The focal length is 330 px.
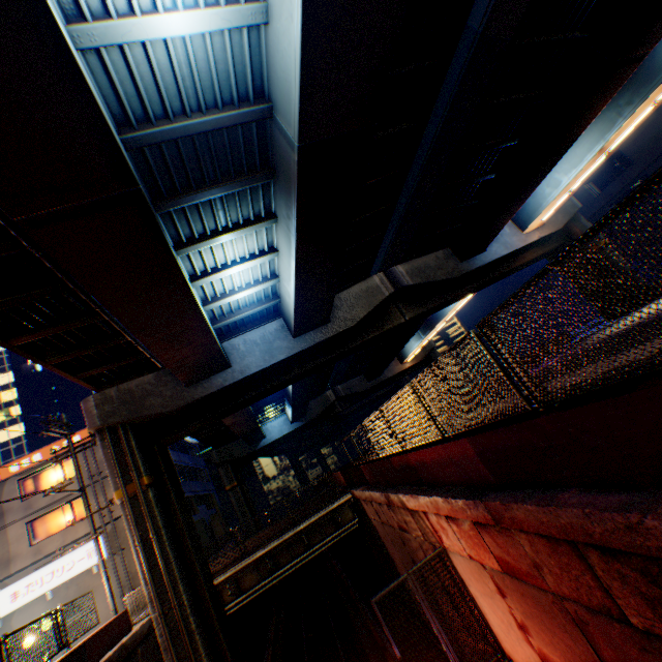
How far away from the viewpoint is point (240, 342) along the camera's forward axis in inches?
641

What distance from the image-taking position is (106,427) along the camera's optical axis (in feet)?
46.8

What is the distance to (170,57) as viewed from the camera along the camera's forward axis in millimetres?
6148

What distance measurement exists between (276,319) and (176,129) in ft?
34.9

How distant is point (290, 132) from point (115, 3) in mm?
3361

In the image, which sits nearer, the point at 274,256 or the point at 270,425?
the point at 274,256

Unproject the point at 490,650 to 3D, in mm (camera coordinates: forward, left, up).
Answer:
(8172, -3945, -7878)

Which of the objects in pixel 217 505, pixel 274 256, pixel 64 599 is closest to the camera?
pixel 274 256

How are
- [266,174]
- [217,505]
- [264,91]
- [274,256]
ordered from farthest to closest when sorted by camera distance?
[217,505], [274,256], [266,174], [264,91]

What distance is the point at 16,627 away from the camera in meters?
19.9

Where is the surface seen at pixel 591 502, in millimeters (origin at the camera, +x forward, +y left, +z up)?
(3340, -2625, -1727)

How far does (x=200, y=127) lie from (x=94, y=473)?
86.0 feet

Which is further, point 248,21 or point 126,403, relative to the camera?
point 126,403

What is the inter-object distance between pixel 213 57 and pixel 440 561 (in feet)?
42.0

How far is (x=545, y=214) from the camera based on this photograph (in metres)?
20.7

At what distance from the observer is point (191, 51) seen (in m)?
6.16

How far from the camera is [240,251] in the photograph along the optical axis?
11.8m

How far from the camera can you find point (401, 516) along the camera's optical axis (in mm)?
10305

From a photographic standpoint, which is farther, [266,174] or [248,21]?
[266,174]

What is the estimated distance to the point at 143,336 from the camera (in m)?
10.3

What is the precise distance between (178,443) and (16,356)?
39.1 m

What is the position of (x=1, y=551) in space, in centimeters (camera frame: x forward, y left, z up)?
(2131, 2121, -1422)

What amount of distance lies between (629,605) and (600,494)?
1336 mm
